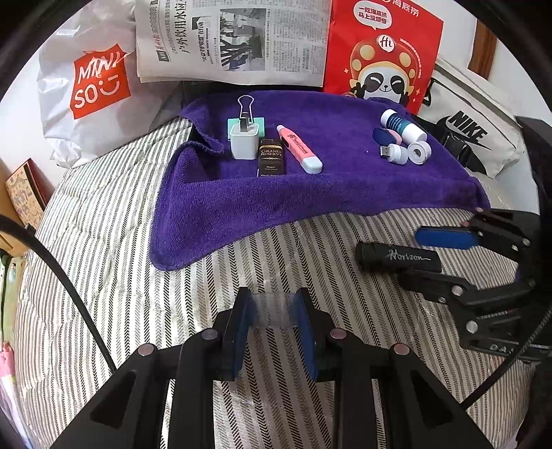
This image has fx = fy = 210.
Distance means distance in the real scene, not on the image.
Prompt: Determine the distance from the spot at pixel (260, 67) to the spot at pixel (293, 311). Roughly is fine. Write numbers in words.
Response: Eleven inches.

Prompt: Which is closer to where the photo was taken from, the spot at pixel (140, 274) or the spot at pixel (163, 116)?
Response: The spot at pixel (140, 274).

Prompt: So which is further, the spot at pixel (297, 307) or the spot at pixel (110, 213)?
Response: The spot at pixel (110, 213).

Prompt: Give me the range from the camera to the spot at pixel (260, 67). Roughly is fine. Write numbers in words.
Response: Eight inches.

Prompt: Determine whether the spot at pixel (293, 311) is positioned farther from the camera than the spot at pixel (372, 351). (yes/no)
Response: Yes.

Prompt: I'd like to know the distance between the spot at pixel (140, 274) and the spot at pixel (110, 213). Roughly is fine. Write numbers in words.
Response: Three inches.

